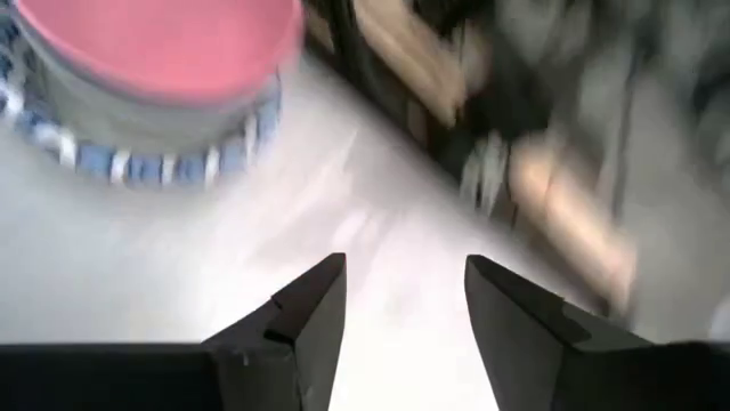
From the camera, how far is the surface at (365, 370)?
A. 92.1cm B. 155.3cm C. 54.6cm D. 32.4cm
D
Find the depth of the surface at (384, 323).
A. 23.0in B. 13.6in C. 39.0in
B
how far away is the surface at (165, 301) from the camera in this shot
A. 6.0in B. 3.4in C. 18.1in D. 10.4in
D
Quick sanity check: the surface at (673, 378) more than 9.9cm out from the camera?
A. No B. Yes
A
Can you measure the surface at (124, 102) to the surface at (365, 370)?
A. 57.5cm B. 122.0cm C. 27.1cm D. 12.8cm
C
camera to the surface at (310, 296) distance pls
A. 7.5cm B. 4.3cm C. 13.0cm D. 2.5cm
A
